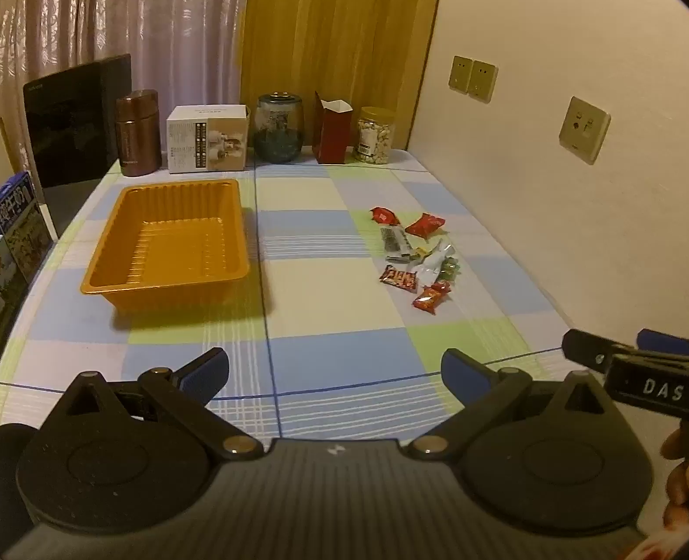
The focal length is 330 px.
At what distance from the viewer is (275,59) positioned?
668mm

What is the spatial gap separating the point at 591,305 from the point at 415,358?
314 mm

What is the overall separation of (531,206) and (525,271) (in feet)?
0.404

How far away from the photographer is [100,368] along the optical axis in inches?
11.24

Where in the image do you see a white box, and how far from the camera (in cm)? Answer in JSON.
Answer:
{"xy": [208, 138], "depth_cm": 62.0}

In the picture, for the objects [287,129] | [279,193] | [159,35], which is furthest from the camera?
[159,35]

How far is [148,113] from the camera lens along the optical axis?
560 mm

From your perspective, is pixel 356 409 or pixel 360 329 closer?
pixel 356 409

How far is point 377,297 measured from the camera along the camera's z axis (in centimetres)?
44.8

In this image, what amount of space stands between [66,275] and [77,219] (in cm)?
17.5

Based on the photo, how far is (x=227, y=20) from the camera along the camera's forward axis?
43.31 inches

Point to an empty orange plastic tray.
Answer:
(170,275)

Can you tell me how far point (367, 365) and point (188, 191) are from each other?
41.1cm

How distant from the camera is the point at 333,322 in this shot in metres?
0.406

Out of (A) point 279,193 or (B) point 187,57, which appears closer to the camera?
(A) point 279,193

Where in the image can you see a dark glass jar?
(279, 129)

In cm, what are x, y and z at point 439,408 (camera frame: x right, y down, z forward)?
(10.4, 14.1, 32.9)

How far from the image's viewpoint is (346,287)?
456 mm

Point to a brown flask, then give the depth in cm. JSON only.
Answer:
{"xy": [138, 133], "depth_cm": 56.7}

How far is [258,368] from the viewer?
33.8cm

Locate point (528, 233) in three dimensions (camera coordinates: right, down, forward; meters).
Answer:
(0.347, -0.085, 0.541)

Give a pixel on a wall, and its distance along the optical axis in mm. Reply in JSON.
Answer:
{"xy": [563, 192], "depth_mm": 446}

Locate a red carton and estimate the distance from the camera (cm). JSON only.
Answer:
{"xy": [331, 131], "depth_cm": 71.4}
